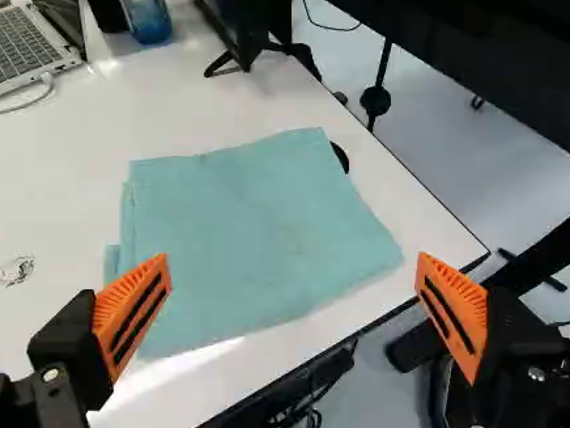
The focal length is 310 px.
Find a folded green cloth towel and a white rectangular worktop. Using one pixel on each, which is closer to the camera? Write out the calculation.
Folded green cloth towel: at (250, 232), depth ≈ 31.5 cm
White rectangular worktop: at (15, 179), depth ≈ 36.7 cm
Comparison: 31.5 < 36.7
Closer: folded green cloth towel
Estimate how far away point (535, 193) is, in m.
1.338
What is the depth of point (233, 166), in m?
0.366
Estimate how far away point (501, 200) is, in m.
1.314
